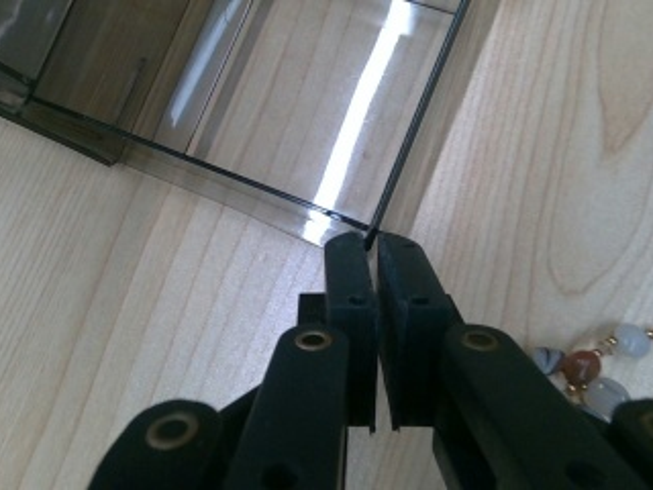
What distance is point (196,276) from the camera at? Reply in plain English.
From where the picture was taken, point (196,276) is about 13.6 centimetres away.
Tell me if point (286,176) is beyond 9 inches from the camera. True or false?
false
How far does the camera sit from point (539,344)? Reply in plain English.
The distance between the lens and point (539,344) is 12.1 centimetres.
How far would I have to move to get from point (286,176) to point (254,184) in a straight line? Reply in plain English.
A string stretched from point (286,176) to point (254,184) would measure 1.1 centimetres.
